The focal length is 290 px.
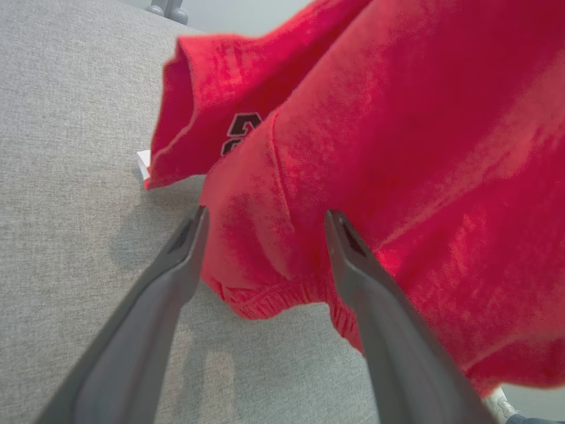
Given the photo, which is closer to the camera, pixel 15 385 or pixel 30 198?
pixel 15 385

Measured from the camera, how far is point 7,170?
0.148 m

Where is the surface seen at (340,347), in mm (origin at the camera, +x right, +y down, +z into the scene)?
(48, 114, 250)

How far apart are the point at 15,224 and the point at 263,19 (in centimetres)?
73.6

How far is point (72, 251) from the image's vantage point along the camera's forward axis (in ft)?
0.501

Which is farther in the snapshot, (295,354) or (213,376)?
(295,354)

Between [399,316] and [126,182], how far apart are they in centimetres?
18.7

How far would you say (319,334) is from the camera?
24.0 cm

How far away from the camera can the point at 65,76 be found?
0.649ft

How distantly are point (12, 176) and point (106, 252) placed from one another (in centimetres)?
7.0

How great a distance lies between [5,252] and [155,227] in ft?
0.267

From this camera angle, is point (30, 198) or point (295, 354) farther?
point (295, 354)

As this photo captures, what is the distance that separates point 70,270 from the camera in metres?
0.149

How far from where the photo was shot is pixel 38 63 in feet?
0.624

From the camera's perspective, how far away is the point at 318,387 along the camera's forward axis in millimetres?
225

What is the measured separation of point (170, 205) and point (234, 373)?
0.122 metres

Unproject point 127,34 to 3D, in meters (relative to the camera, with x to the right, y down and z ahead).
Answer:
(-0.158, -0.182, 0.268)

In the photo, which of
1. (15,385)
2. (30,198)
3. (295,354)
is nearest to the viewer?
(15,385)

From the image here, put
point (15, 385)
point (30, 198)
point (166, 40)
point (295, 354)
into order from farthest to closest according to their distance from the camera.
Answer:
point (166, 40), point (295, 354), point (30, 198), point (15, 385)

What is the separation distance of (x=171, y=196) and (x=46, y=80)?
12.7cm

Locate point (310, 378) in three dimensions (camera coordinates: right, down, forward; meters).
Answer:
(0.021, 0.127, 0.223)

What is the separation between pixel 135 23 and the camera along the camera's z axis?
0.950ft

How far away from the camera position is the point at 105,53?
0.236m
